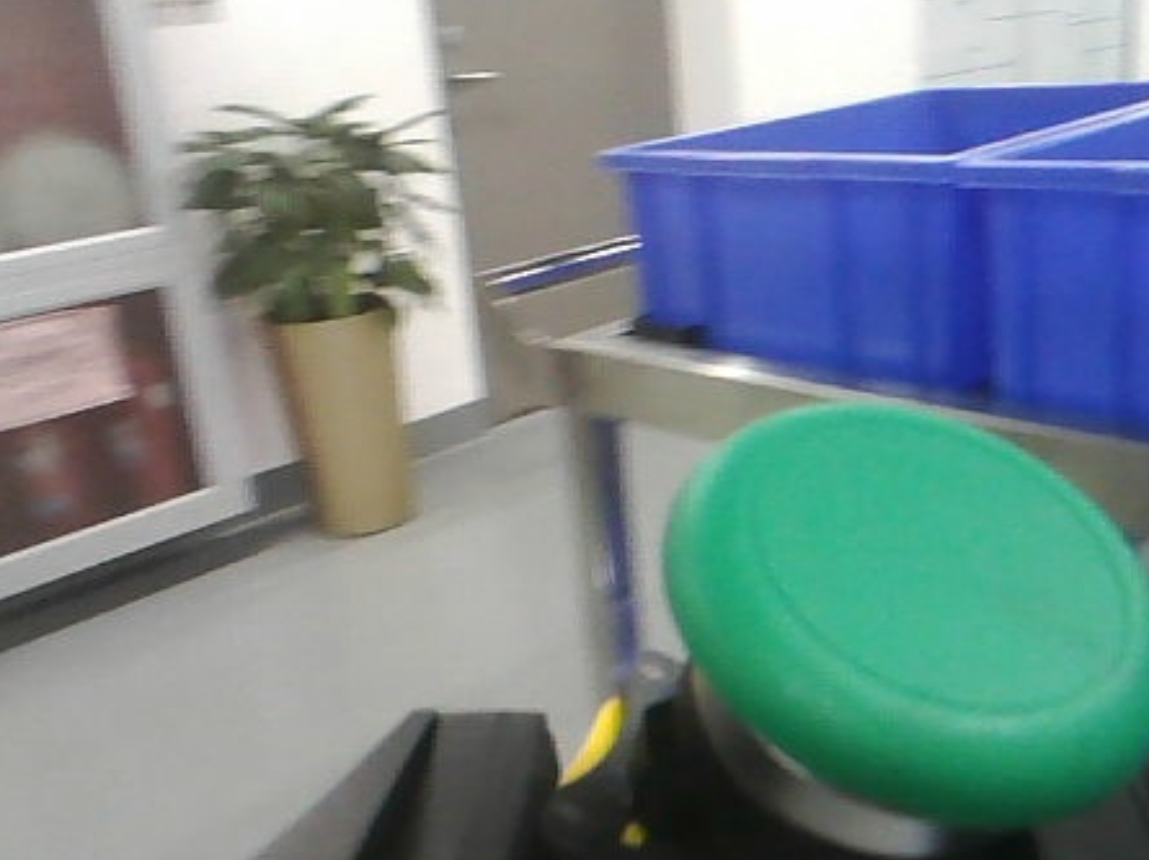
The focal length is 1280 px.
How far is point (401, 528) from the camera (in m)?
3.275
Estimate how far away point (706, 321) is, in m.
1.033
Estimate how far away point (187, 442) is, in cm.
300.4
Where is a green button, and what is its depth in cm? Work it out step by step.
Pixel: (902, 597)
Endpoints: (711, 460), (1136, 771)
Apparent size = sqrt((1136 - 711)^2 + (771 - 460)^2) = 527 px
True size: about 4.0 cm
Depth = focal length * true size / apparent size = 1280 * 4.0 / 527 = 9.7 cm
